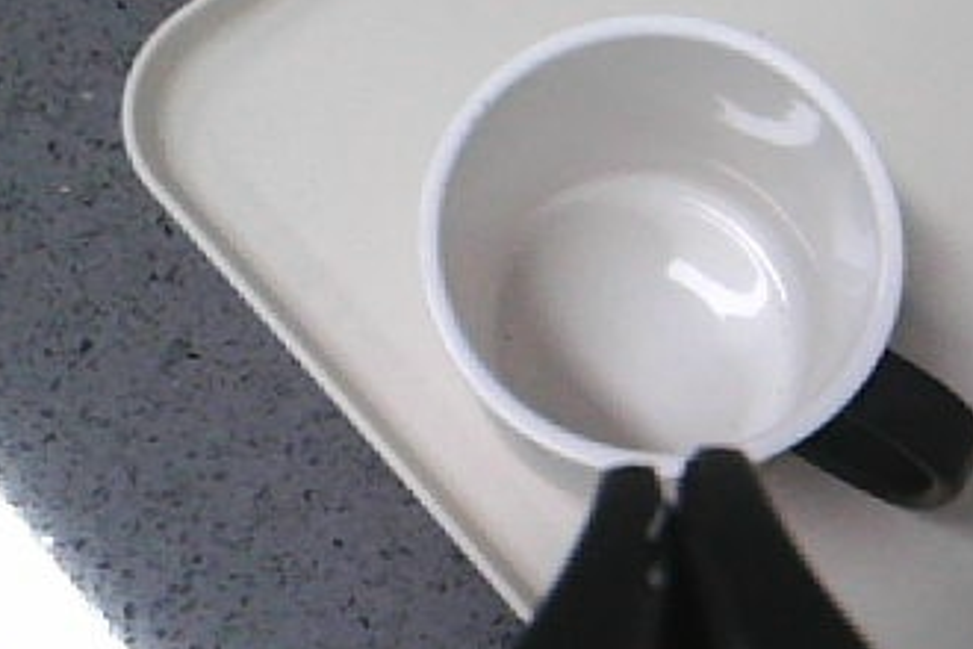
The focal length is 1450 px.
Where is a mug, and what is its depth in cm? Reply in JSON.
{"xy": [661, 213], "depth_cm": 37.3}
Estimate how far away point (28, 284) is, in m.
0.36
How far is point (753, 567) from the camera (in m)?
0.09
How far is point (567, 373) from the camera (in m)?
0.35
